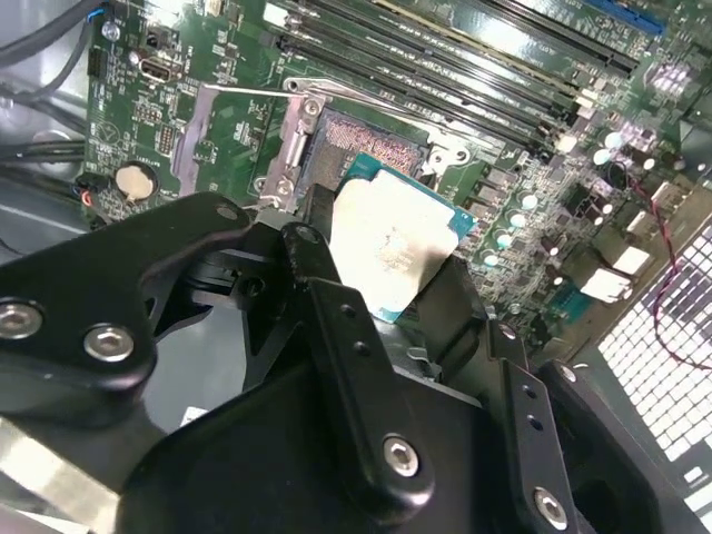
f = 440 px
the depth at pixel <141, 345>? Estimated at 6.3cm.
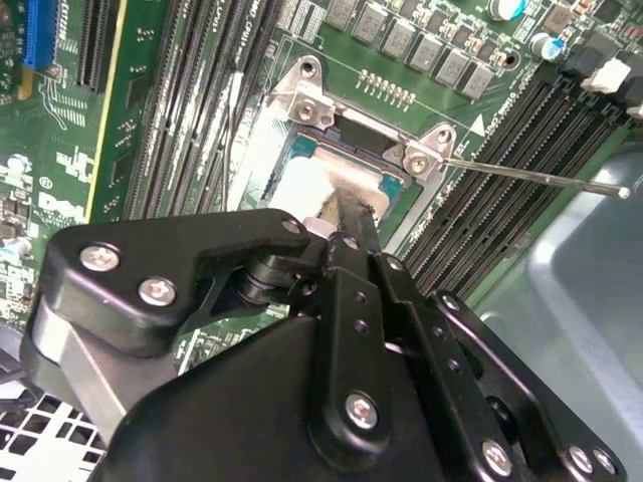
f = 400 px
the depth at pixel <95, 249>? Estimated at 6.9cm.
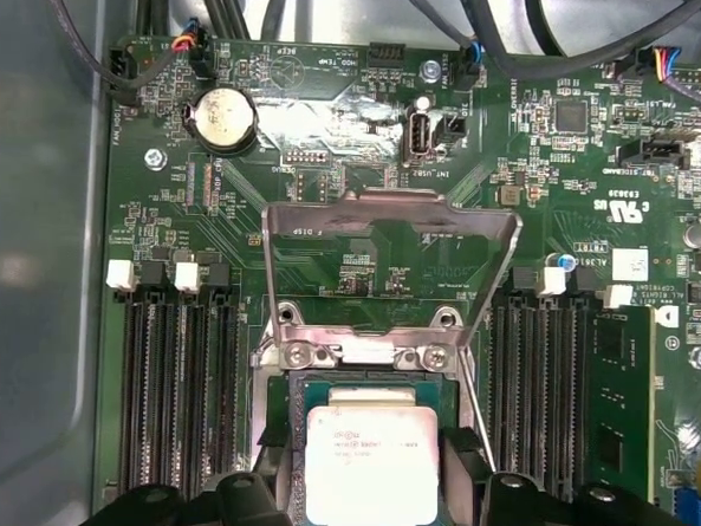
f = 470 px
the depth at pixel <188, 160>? Estimated at 16.2cm.
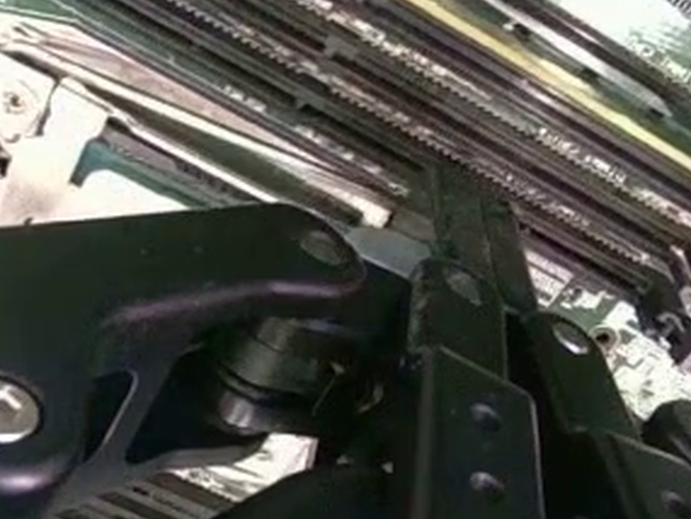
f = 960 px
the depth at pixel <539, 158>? Estimated at 16.4cm.
